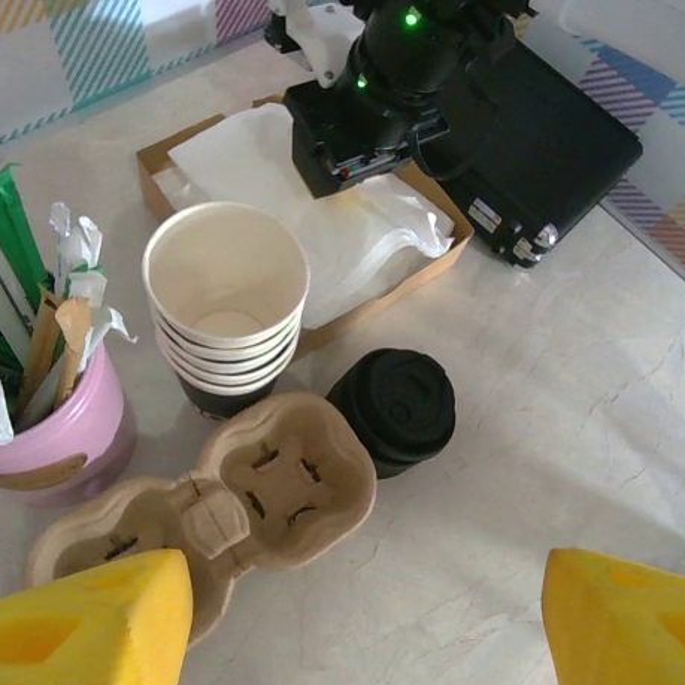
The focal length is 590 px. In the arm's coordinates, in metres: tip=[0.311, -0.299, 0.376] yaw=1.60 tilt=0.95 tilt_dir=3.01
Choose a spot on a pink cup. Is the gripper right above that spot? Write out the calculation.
Pink cup: at (79, 448)
Going straight down, the gripper lands at: (253, 645)
Offset right in the picture ≈ -0.111 m
Offset up in the picture ≈ 0.099 m
Picture right, in the arm's axes = (cos(yaw), sin(yaw)) = (cos(1.60), sin(1.60)) = (-0.029, 1.000)
Picture up, in the arm's axes = (-sin(yaw), cos(yaw)) = (-1.000, -0.029)
Move = offset right × picture right + offset up × picture up = -0.111 × (-0.029, 1.000) + 0.099 × (-1.000, -0.029) = (-0.096, -0.114) m
New position = tip + move = (0.311, -0.299) + (-0.096, -0.114) = (0.215, -0.413) m
Length of the move = √((-0.096)² + (-0.114)²) = 0.149 m
Lined up (within 0.02 m)? 0.149 ≥ 0.02, so no
